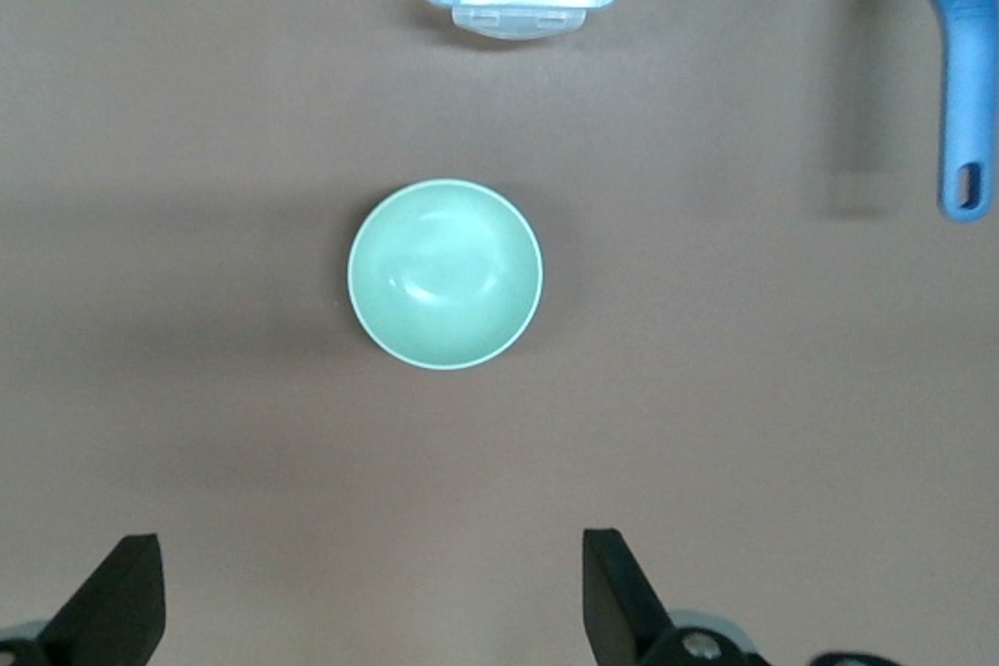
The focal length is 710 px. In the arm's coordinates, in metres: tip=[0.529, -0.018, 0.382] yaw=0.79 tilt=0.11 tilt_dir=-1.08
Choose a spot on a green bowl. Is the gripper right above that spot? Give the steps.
Green bowl: pixel (446, 262)
Spot straight below the gripper: (416, 254)
Error right in the image ≈ 0.022 m
Error up in the image ≈ -0.006 m
Image right, in the arm's axes = (cos(yaw), sin(yaw)) = (cos(0.79), sin(0.79)) = (0.704, 0.710)
Image up, in the arm's axes = (-sin(yaw), cos(yaw)) = (-0.710, 0.704)
Move = error right × image right + error up × image up = 0.022 × (0.704, 0.710) + (-0.006) × (-0.710, 0.704) = (0.020, 0.011) m
Target = tip + move = (0.529, -0.018) + (0.020, 0.011) = (0.549, -0.007) m
Length of the move = √(0.020² + 0.011²) = 0.023 m
Lined up (within 0.02 m)? 0.023 ≥ 0.02, so no
